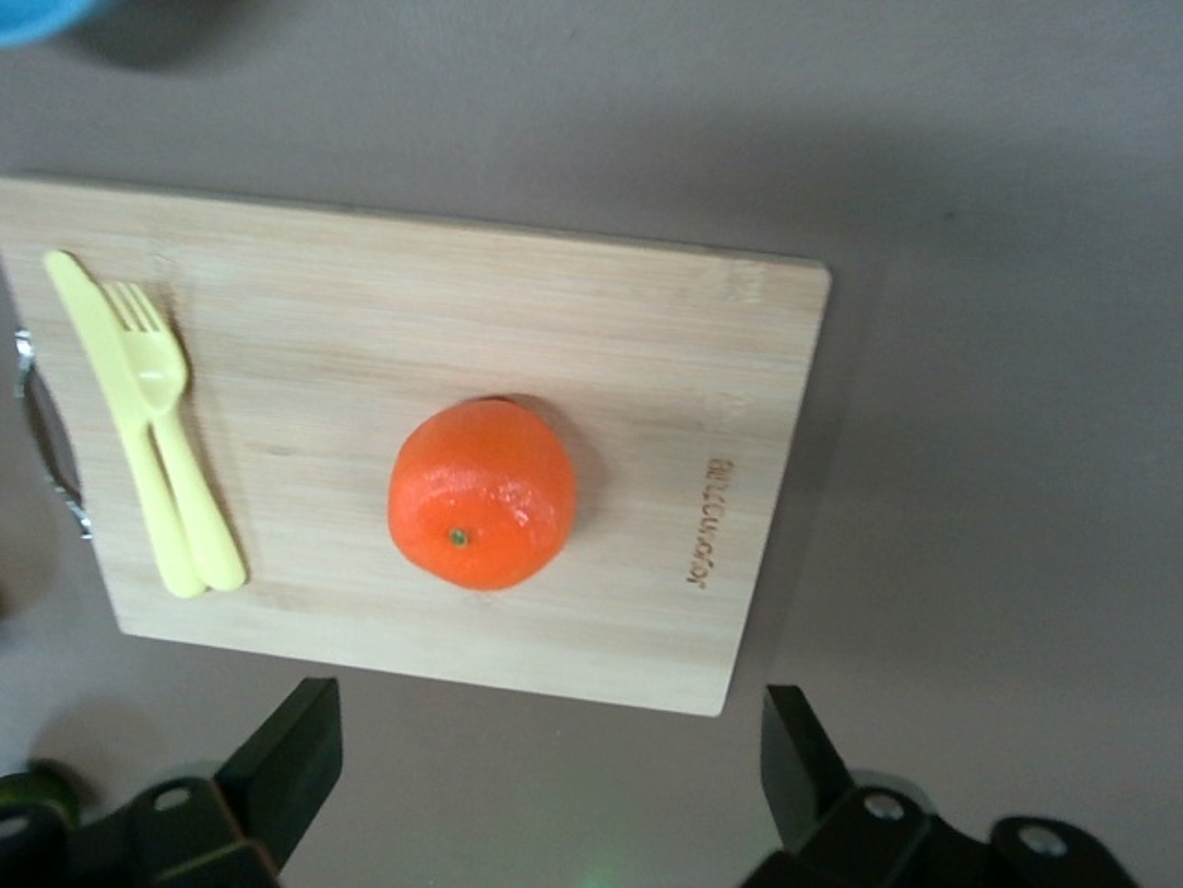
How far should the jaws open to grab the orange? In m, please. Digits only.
0.071
